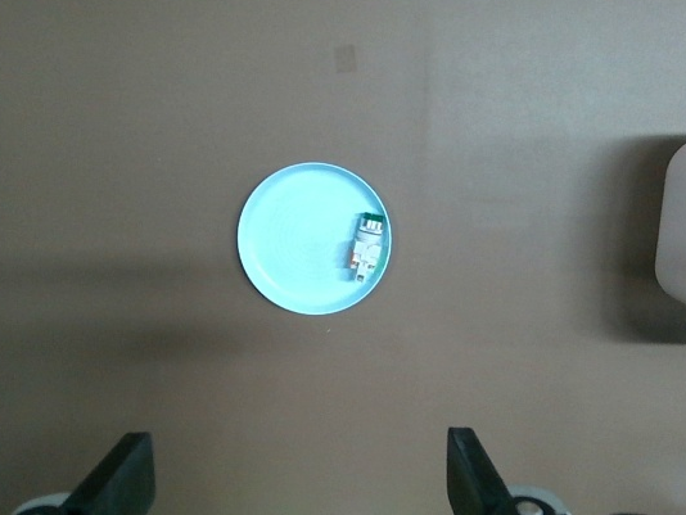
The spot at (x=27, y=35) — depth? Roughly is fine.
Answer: Roughly 58 centimetres
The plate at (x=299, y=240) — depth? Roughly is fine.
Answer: Roughly 61 centimetres
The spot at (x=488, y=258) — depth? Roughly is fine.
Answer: Roughly 62 centimetres
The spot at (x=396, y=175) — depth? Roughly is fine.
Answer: Roughly 60 centimetres
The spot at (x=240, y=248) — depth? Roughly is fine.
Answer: Roughly 61 centimetres
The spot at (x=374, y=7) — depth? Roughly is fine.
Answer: Roughly 56 centimetres
